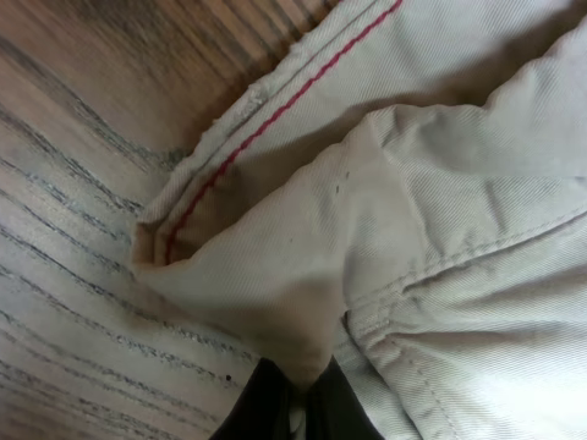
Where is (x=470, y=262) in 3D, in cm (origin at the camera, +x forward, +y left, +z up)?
(9.3, -4.2, -1.0)

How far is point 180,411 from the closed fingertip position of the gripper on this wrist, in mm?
34

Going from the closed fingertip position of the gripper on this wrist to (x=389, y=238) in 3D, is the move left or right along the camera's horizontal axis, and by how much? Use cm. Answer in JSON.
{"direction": "right", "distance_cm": 2.1}

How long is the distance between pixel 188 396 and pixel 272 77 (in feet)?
0.260

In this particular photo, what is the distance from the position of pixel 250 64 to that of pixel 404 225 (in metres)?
0.047

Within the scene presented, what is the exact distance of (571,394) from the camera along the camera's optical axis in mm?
117

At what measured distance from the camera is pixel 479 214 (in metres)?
0.089

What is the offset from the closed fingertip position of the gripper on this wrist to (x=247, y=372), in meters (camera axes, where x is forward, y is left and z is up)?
(0.004, 0.012, -0.004)

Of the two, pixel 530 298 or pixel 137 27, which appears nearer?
pixel 137 27

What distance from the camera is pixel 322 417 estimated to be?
0.060m

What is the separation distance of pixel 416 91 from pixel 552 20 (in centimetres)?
3.0

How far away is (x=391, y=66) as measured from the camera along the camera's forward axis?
77 millimetres

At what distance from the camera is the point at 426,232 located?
0.296 ft

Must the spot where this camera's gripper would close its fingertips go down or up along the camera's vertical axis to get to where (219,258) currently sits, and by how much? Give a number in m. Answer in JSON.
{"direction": "up", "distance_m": 0.026}

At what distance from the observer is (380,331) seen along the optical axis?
9.8 cm

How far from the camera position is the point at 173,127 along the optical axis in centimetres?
7.6

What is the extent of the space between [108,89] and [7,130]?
0.020 metres

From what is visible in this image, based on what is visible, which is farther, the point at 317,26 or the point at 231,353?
the point at 231,353

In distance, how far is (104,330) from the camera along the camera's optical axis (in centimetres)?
9.0

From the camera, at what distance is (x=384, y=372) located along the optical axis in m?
0.102

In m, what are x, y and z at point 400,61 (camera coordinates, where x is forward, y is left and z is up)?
(0.077, -0.021, 0.031)

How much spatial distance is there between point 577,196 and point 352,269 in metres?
0.055

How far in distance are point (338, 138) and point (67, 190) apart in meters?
0.054

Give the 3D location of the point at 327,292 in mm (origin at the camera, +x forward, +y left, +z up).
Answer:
(89, -8, -16)
